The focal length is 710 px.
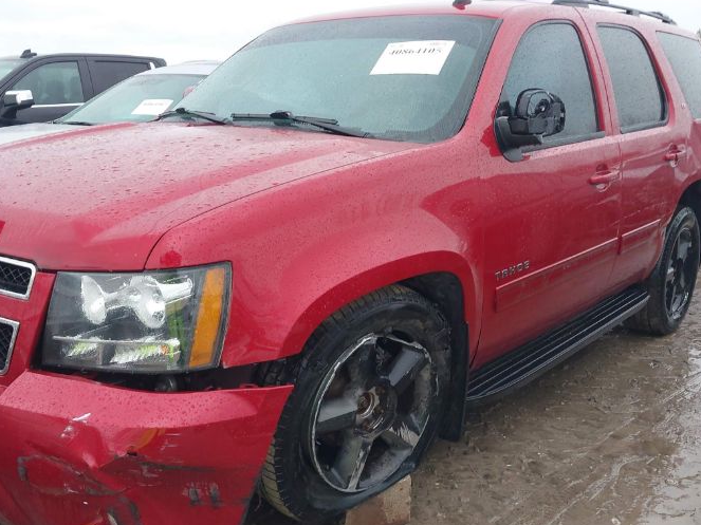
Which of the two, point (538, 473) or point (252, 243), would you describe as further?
point (538, 473)

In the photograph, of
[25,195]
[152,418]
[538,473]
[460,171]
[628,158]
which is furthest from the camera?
[628,158]

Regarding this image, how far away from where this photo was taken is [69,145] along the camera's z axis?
8.47 ft

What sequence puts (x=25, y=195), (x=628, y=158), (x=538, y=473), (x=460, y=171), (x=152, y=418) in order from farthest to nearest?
1. (x=628, y=158)
2. (x=538, y=473)
3. (x=460, y=171)
4. (x=25, y=195)
5. (x=152, y=418)

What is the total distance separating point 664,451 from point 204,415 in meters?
2.20

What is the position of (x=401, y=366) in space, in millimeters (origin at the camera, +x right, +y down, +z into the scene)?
(166, 340, 2335)

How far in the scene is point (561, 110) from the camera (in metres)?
2.67

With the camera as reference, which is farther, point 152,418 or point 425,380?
point 425,380

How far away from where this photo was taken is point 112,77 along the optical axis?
7.94m

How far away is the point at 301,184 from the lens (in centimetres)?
198

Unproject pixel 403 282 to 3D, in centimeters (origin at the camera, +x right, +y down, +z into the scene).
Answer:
(17, 6, 229)

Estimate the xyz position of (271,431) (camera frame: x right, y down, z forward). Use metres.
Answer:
(-0.20, 0.44, 1.82)

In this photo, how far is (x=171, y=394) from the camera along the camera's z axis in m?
1.69

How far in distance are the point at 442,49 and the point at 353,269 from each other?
1.24 m

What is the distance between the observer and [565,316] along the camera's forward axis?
10.8 feet

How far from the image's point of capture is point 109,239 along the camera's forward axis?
172 centimetres

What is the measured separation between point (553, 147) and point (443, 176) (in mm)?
774

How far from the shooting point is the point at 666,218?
13.0ft

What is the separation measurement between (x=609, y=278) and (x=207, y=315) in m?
2.41

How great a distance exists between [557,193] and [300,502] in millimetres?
1570

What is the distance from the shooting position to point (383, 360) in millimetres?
2325

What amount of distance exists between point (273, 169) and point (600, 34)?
6.97 ft

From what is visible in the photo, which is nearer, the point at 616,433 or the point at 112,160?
the point at 112,160
